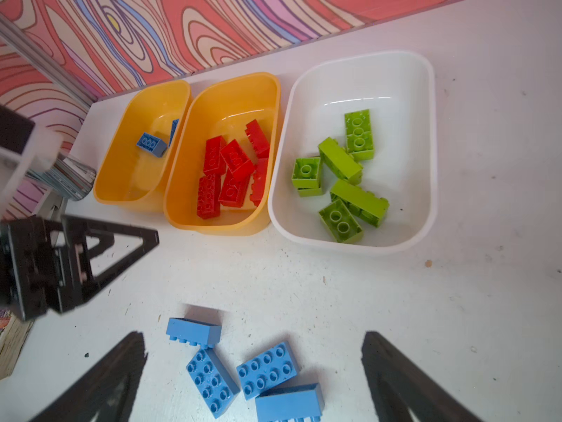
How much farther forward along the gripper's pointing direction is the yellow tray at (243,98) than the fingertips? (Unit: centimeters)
39
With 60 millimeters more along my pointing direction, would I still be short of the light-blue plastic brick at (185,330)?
yes
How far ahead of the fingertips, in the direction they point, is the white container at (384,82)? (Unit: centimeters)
30
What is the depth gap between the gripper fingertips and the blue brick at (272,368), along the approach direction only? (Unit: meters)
0.10
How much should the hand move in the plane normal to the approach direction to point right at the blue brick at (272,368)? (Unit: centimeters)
right: 3, down: 17
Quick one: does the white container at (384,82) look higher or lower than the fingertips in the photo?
higher
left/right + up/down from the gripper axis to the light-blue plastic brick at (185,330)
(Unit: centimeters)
left: 8, down: 17
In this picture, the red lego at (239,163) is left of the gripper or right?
left
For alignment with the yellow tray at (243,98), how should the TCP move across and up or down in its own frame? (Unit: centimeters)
left: 1, up: 6
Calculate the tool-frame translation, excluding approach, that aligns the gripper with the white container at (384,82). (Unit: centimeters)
right: 19, up: 9
